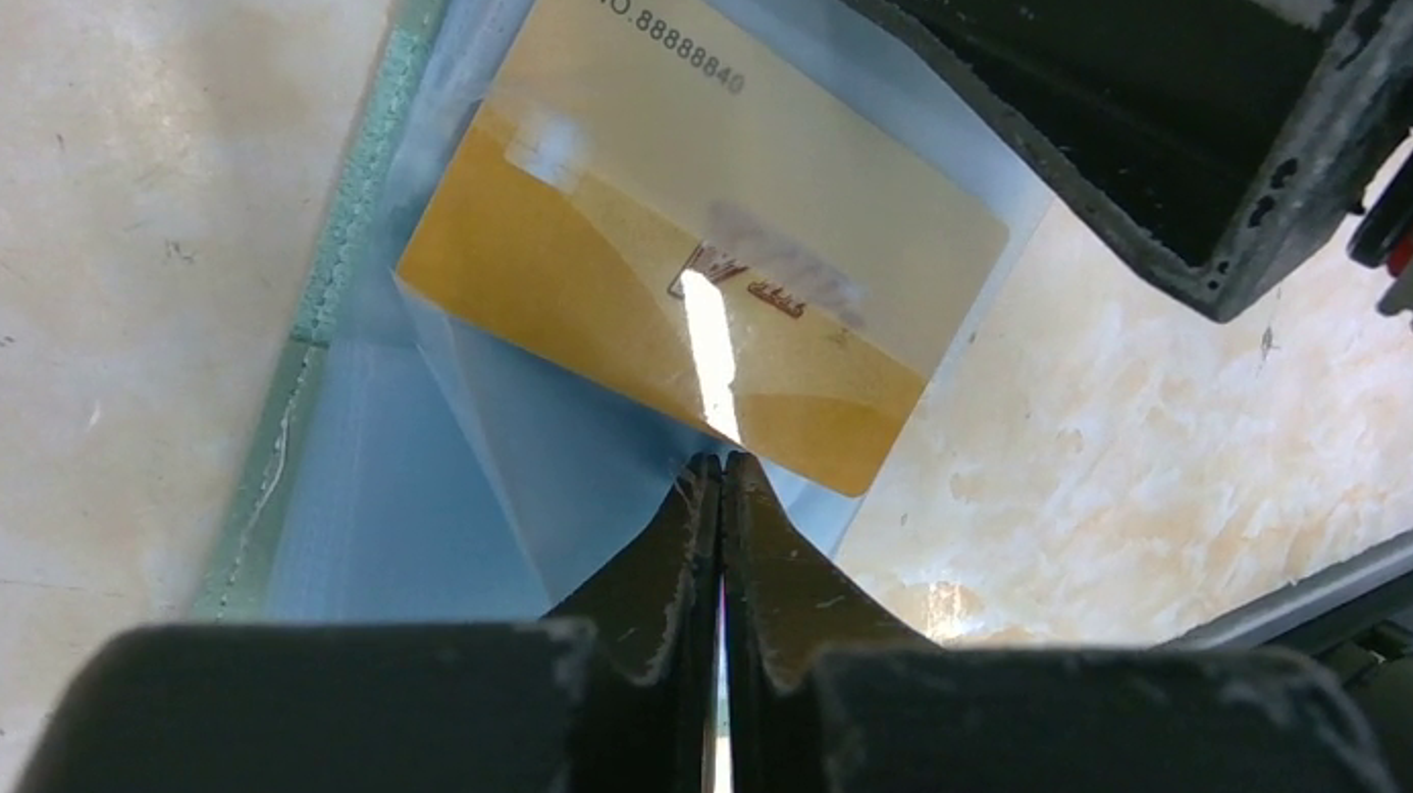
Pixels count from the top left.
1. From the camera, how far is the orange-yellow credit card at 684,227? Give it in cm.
Approximately 13.1cm.
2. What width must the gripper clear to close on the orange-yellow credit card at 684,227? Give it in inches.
About 2.2in.
